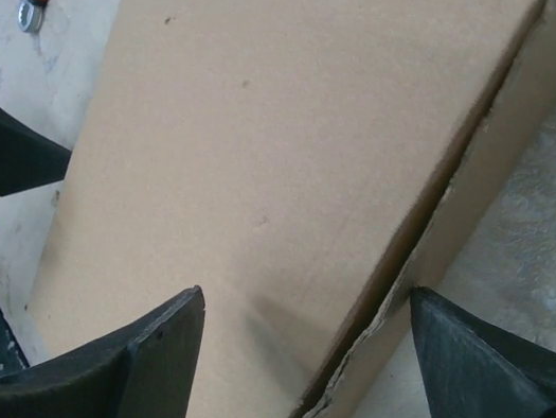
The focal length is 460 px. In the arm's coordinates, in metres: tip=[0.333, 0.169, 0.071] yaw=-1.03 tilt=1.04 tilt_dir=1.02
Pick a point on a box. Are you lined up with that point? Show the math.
Box: at (334, 79)
Going straight down, the gripper lands at: (307, 288)
Error right in the image ≈ 0.017 m
Error up in the image ≈ 0.063 m
Image right, in the arm's axes = (cos(yaw), sin(yaw)) = (cos(-1.03), sin(-1.03)) = (0.515, -0.857)
Image up, in the arm's axes = (-sin(yaw), cos(yaw)) = (0.857, 0.515)
Move = error right × image right + error up × image up = 0.017 × (0.515, -0.857) + 0.063 × (0.857, 0.515) = (0.063, 0.018) m
Target = tip + move = (0.333, 0.169) + (0.063, 0.018) = (0.396, 0.187) m
Length of the move = √(0.063² + 0.018²) = 0.066 m
Lined up (within 0.02 m)? 0.066 ≥ 0.02, so no
